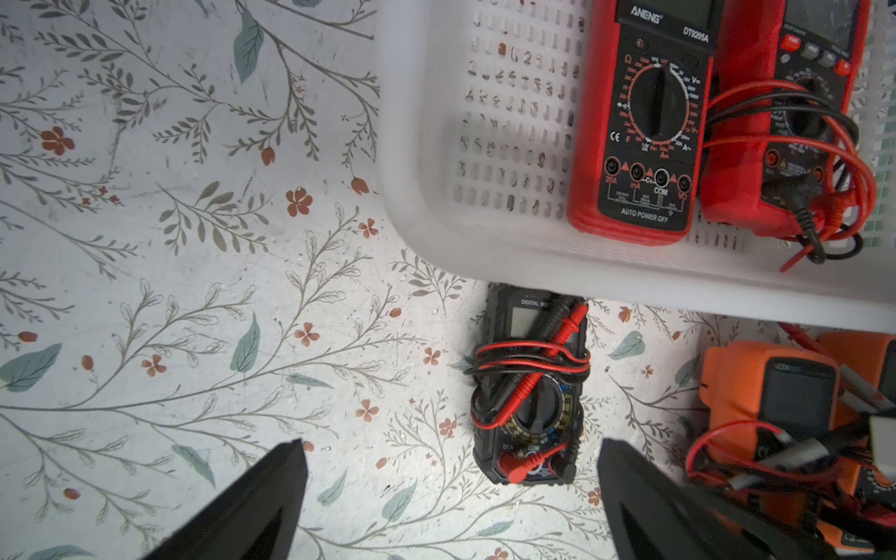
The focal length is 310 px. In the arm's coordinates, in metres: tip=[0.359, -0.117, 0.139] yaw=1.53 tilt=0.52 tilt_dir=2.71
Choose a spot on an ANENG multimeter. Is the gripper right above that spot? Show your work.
ANENG multimeter: pixel (651, 47)
Going straight down, the gripper lands at: (409, 360)
Offset right in the picture ≈ 0.152 m
Offset up in the picture ≈ 0.192 m
Picture right, in the arm's axes = (cos(yaw), sin(yaw)) = (cos(1.53), sin(1.53)) = (0.041, 0.999)
Picture up, in the arm's axes = (-sin(yaw), cos(yaw)) = (-0.999, 0.041)
Move = offset right · picture right + offset up · picture up = 0.152 · (0.041, 0.999) + 0.192 · (-0.999, 0.041) = (-0.186, 0.160) m
New position = tip + move = (0.359, -0.117) + (-0.186, 0.160) = (0.173, 0.043) m
Length of the move = √((-0.186)² + 0.160²) = 0.245 m
Lined up (within 0.02 m)? 0.245 ≥ 0.02, so no
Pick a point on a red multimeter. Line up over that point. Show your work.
Red multimeter: pixel (798, 41)
Going straight down, the gripper lands at: (409, 360)
Offset right in the picture ≈ 0.240 m
Offset up in the picture ≈ 0.194 m
Picture right, in the arm's axes = (cos(yaw), sin(yaw)) = (cos(1.53), sin(1.53)) = (0.041, 0.999)
Picture up, in the arm's axes = (-sin(yaw), cos(yaw)) = (-0.999, 0.041)
Move = offset right · picture right + offset up · picture up = 0.240 · (0.041, 0.999) + 0.194 · (-0.999, 0.041) = (-0.184, 0.248) m
New position = tip + move = (0.359, -0.117) + (-0.184, 0.248) = (0.175, 0.131) m
Length of the move = √((-0.184)² + 0.248²) = 0.309 m
Already lined up (within 0.02 m)? 0.309 ≥ 0.02, so no
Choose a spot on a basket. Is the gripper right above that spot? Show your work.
Basket: pixel (480, 68)
Going straight down, the gripper lands at: (409, 360)
Offset right in the picture ≈ 0.047 m
Offset up in the picture ≈ 0.188 m
Picture right, in the arm's axes = (cos(yaw), sin(yaw)) = (cos(1.53), sin(1.53)) = (0.041, 0.999)
Picture up, in the arm's axes = (-sin(yaw), cos(yaw)) = (-0.999, 0.041)
Move = offset right · picture right + offset up · picture up = 0.047 · (0.041, 0.999) + 0.188 · (-0.999, 0.041) = (-0.186, 0.055) m
New position = tip + move = (0.359, -0.117) + (-0.186, 0.055) = (0.173, -0.062) m
Length of the move = √((-0.186)² + 0.055²) = 0.194 m
Lined up (within 0.02 m)? 0.194 ≥ 0.02, so no
